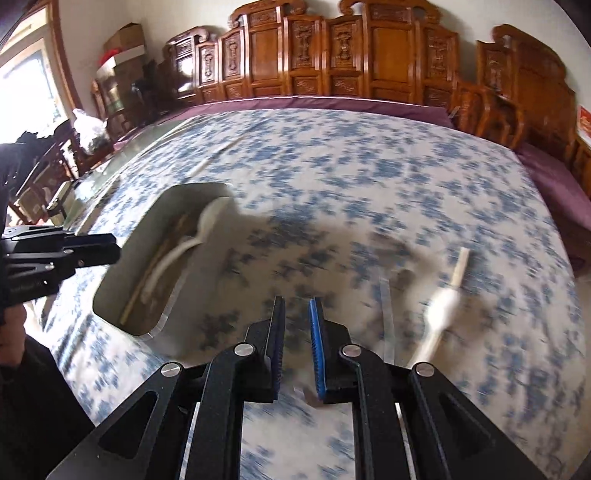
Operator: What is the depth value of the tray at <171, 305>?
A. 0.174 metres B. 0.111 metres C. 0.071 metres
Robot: A
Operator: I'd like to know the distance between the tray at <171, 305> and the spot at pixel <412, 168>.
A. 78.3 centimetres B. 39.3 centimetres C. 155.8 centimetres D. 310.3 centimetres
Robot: B
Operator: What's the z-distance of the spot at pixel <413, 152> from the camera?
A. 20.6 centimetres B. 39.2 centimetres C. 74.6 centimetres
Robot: B
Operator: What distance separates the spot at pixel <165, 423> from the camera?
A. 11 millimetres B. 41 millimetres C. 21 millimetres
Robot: B
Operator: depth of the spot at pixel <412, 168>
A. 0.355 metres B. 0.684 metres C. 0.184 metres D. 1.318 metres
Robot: A
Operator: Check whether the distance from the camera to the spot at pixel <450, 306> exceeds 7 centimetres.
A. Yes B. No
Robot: A
